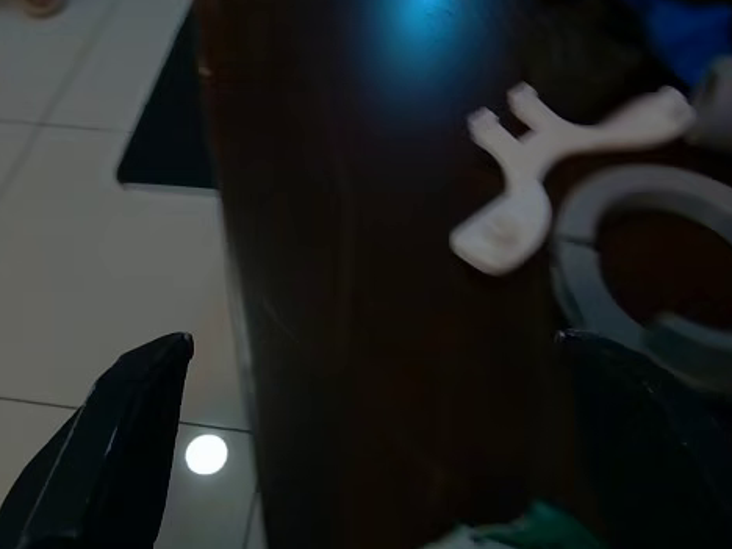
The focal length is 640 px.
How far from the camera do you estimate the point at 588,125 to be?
9.19 inches

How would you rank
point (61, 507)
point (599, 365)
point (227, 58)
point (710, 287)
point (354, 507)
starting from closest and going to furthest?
point (61, 507)
point (599, 365)
point (354, 507)
point (710, 287)
point (227, 58)

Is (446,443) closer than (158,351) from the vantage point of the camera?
No

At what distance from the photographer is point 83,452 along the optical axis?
75 mm

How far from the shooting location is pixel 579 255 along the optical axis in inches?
7.71

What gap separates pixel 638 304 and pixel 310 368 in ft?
0.324

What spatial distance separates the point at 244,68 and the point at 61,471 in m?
0.216

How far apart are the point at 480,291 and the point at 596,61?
0.118 metres

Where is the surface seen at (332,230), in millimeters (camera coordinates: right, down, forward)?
(-11, -14, 206)

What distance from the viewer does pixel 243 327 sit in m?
0.182

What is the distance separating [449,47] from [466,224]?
104 mm

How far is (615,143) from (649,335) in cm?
7.8

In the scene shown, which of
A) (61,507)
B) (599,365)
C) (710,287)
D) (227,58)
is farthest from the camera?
(227,58)

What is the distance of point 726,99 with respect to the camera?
211mm

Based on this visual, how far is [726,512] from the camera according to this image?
0.237 feet

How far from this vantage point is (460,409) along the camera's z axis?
17.0cm

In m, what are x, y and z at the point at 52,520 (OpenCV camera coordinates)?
(-0.034, 0.026, 0.066)

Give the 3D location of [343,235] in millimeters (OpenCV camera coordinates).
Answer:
(-8, -13, 205)

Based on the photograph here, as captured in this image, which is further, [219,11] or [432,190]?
[219,11]

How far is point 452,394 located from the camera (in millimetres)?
173

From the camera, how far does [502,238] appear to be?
0.200 m

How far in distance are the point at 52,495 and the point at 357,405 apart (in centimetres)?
10.6

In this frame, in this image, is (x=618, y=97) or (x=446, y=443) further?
(x=618, y=97)
